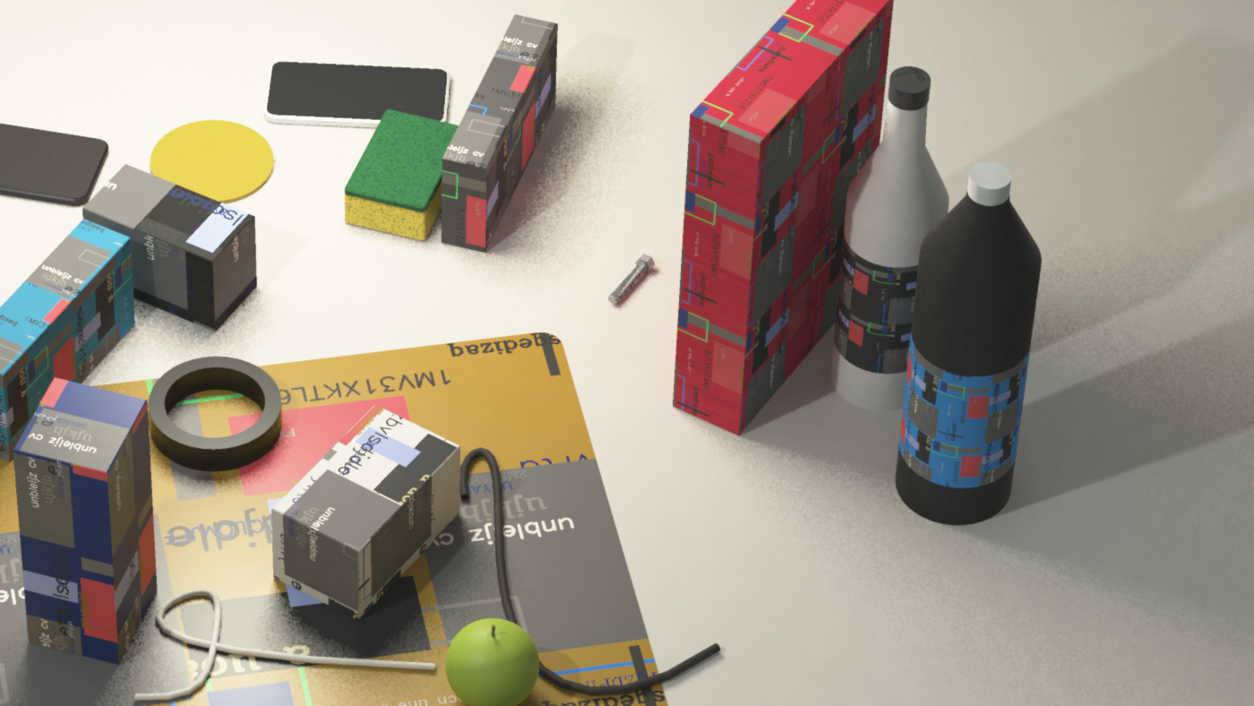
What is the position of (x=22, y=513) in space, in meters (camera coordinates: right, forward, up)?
(-0.424, 3.213, -0.113)

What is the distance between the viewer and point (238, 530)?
339.4 centimetres

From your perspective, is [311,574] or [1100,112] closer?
[311,574]

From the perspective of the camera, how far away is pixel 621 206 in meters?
3.669

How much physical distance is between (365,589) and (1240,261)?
2.598 feet

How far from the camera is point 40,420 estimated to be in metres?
3.191

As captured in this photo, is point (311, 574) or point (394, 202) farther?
point (394, 202)

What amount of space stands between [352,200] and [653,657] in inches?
20.24

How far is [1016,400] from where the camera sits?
3.359 m

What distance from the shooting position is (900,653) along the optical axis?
3329mm

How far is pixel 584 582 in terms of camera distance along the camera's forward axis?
3369 millimetres

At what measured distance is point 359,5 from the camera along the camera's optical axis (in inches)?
151.12

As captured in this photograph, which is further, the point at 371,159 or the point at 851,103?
the point at 371,159

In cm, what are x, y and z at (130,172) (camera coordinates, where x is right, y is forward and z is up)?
(-38.6, 356.4, 14.0)

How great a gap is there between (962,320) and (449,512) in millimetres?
414

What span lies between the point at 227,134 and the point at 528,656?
2.156 feet

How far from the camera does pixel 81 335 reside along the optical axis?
3469 mm
